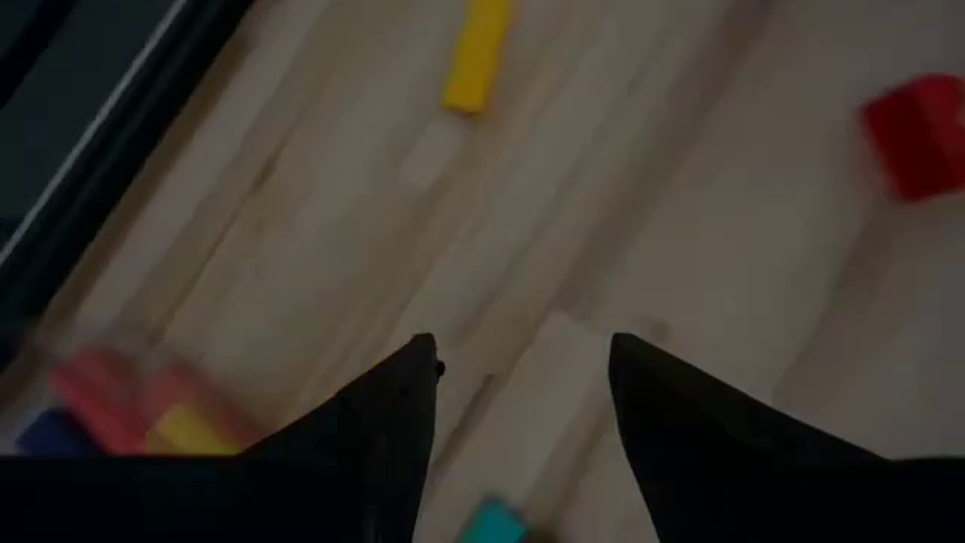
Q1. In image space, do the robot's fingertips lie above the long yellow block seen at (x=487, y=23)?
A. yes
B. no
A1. B.

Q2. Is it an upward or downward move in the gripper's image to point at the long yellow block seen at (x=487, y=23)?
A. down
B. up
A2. B.

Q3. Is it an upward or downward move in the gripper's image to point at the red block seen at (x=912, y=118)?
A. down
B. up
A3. B.

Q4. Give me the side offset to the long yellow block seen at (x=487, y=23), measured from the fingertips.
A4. 1.0 cm left

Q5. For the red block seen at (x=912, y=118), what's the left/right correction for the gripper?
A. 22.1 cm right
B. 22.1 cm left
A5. A.

